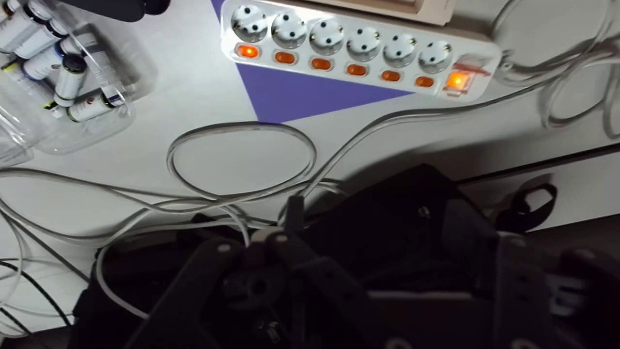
Checking the spot at pixel column 606, row 222 against the small end switch at pixel column 249, row 50, the one with less depth is the small end switch at pixel column 249, row 50.
The small end switch at pixel column 249, row 50 and the white power strip at pixel column 341, row 53 sit about 10.3 centimetres from each other.
The covered main switch at pixel column 457, row 80 appears at a camera distance of 42.1 centimetres.
